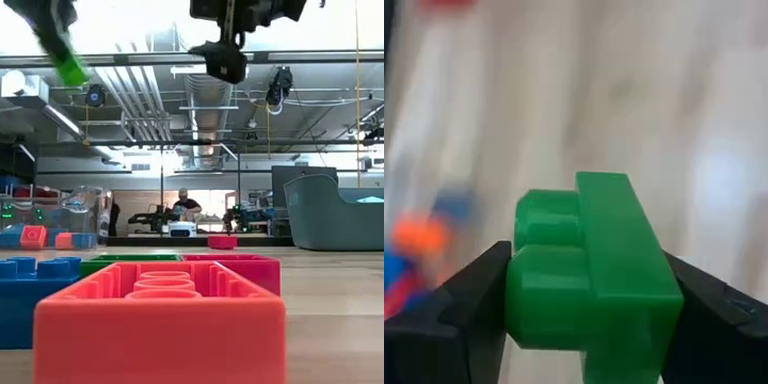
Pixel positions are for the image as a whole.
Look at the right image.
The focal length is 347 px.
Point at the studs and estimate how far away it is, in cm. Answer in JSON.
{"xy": [545, 218], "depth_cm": 9.7}
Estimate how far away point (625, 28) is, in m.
0.344
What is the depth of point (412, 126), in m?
0.408
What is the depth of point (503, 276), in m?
0.085
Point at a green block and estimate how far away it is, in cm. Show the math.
Position in the image: (593, 271)
Opposite edges: (507, 275), (675, 280)
Size in the image = √((675 - 507)² + (280 - 275)²) = 168 px
True size ≈ 3.8 cm
Distance = focal length · true size / size in the image = 347 · 3.8 / 168 = 7.8 cm
